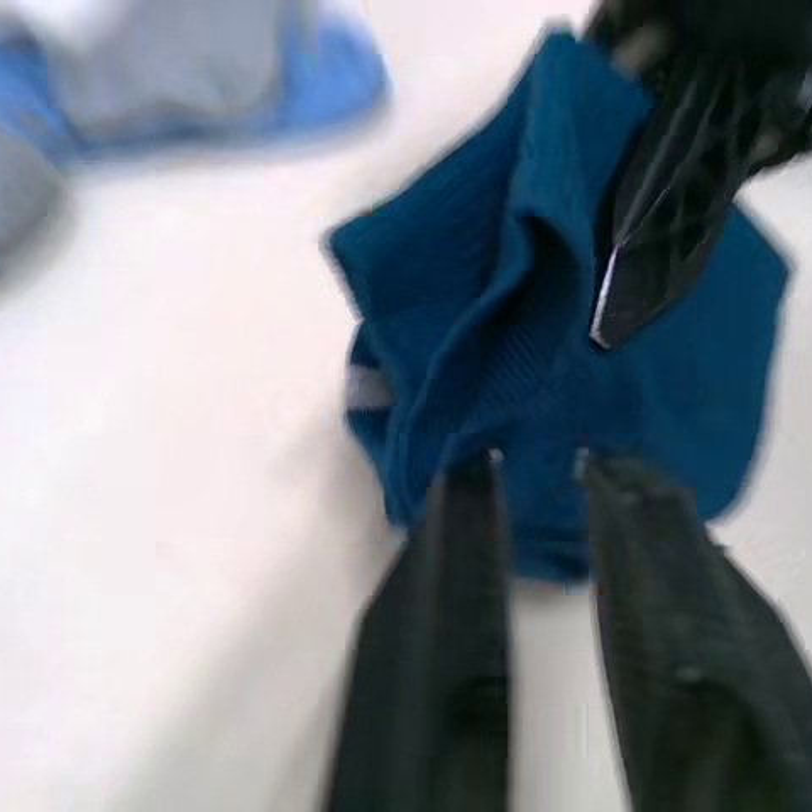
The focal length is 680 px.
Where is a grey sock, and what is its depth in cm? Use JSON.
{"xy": [197, 60], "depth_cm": 23.7}
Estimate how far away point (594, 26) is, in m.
0.16
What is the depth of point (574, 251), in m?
0.11
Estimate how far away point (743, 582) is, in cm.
6.8
